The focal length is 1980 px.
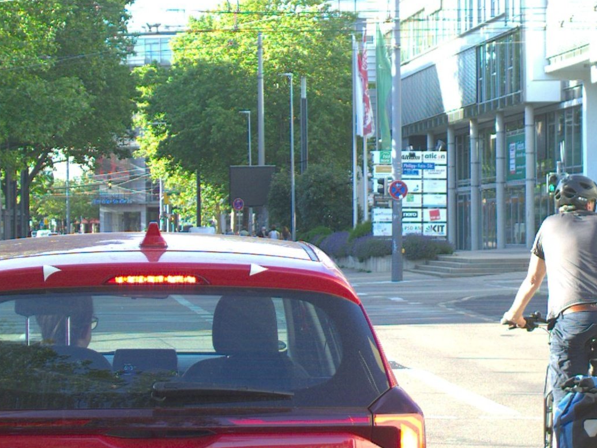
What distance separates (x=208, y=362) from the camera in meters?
5.22

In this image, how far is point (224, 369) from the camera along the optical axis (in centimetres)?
521

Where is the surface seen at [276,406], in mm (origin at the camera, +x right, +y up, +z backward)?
(-56, -472, -5144)

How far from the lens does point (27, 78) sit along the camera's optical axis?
215 ft

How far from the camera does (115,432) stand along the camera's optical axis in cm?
511

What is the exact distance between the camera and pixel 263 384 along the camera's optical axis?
5152 millimetres

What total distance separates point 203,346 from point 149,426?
0.26 metres

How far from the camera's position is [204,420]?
16.8ft

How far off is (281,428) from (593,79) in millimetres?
71851

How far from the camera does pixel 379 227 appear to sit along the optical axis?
73.2 m

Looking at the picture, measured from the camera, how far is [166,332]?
526 centimetres

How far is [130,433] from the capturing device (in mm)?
5145

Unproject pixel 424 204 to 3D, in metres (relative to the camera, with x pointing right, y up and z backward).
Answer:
(4.38, 0.70, -68.87)

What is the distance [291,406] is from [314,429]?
0.56ft

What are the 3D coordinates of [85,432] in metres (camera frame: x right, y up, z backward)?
(-0.55, -0.54, -5.10)

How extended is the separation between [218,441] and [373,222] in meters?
68.6

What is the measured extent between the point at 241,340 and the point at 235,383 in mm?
140

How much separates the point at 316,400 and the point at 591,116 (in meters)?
75.9
